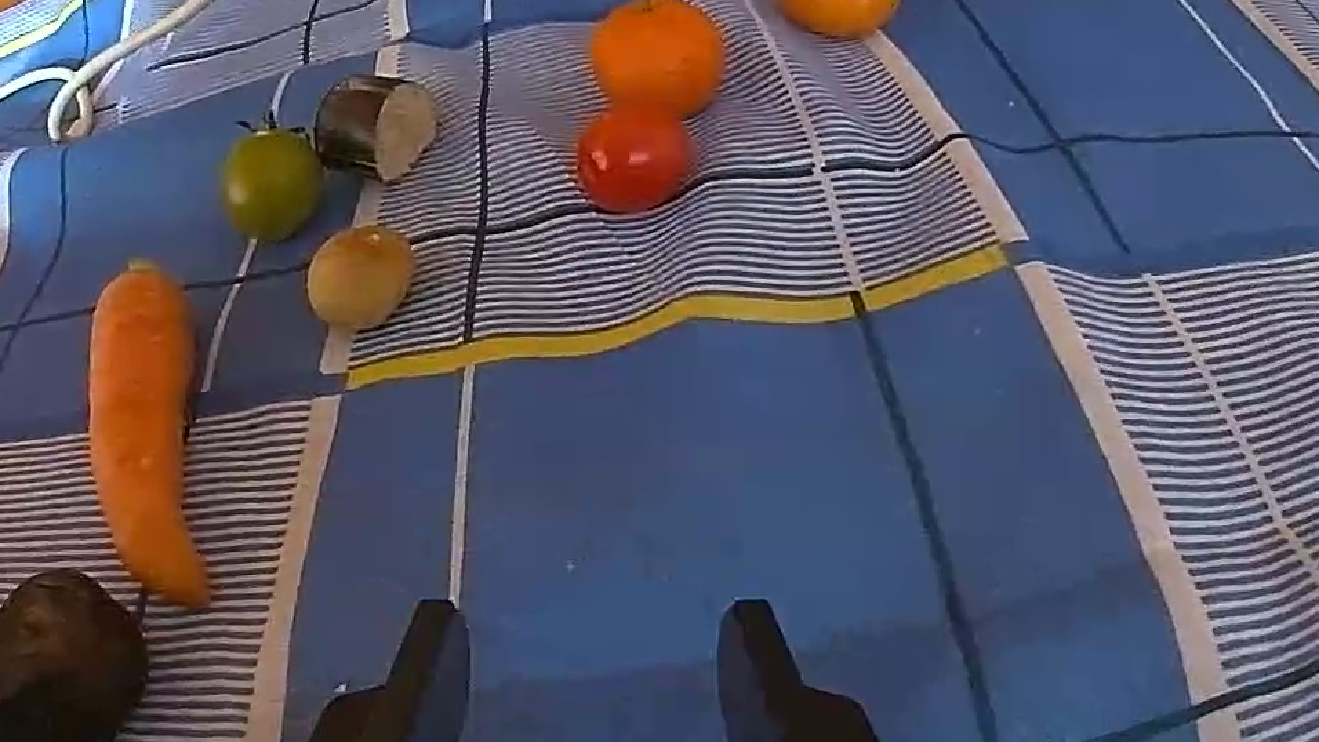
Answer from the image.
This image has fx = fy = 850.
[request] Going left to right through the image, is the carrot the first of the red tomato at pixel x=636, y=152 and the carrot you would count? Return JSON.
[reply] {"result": "yes"}
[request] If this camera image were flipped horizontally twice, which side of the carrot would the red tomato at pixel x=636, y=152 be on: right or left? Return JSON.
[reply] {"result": "right"}
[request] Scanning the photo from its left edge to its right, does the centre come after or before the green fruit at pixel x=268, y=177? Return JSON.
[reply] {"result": "after"}
